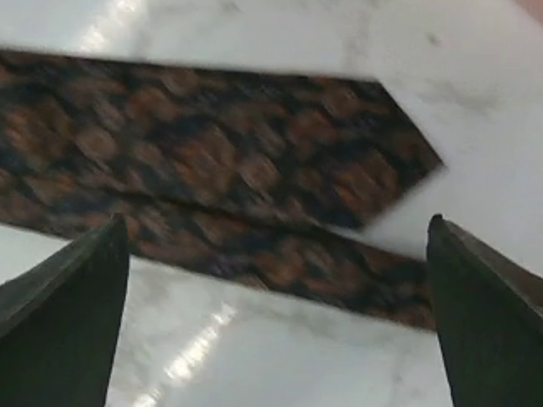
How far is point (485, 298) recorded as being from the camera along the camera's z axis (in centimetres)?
10.7

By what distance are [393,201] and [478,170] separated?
0.049m

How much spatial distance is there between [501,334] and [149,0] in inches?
11.18

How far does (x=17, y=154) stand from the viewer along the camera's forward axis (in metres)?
0.333

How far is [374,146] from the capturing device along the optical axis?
1.091 feet

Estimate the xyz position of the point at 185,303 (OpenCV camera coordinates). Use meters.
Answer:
(-0.045, 0.052, 0.353)

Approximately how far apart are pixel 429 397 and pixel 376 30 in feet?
0.640

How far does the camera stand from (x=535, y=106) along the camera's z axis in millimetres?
333

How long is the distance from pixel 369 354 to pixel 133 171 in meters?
0.156

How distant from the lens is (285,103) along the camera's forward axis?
0.333m

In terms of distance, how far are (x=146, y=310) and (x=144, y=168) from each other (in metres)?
0.077

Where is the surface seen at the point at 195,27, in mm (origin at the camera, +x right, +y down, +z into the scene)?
(-40, -92, 336)

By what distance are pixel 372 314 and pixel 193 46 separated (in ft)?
0.546

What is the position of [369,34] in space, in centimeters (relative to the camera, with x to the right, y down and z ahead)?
(5.1, -8.8, 33.3)

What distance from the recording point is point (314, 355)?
35.4 cm

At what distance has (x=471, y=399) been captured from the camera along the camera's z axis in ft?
0.388

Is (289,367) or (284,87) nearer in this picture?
(284,87)

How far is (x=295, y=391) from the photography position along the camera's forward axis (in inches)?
14.03

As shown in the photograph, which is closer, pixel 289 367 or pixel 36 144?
pixel 36 144

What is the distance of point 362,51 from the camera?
1.095 ft
